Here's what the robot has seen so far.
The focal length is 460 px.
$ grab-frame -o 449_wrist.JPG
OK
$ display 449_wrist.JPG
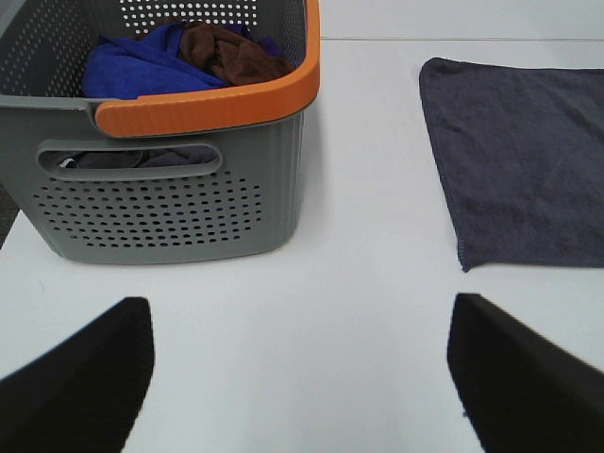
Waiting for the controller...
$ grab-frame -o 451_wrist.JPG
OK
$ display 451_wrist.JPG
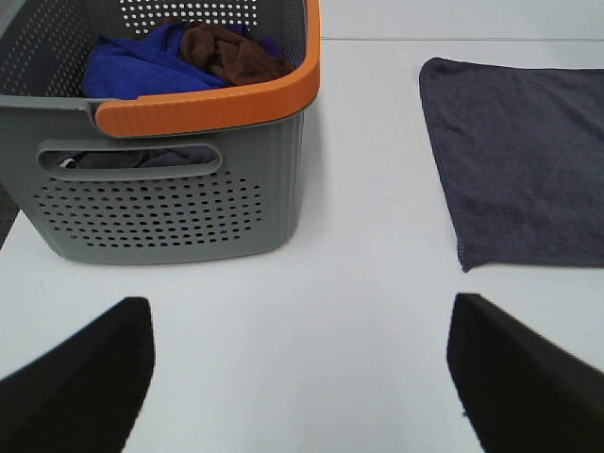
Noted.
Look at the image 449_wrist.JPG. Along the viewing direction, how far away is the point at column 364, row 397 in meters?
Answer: 0.357
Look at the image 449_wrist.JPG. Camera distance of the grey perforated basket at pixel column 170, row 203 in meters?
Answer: 0.357
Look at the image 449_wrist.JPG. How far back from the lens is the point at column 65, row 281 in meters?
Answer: 0.419
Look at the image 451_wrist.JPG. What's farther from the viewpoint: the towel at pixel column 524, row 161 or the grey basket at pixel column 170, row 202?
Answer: towel
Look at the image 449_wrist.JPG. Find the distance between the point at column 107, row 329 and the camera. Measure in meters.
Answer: 0.097
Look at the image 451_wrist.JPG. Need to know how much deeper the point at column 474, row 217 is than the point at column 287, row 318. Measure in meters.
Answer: 0.073
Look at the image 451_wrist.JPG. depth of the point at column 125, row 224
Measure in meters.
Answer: 0.375
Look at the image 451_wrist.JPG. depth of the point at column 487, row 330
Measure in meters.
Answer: 0.099
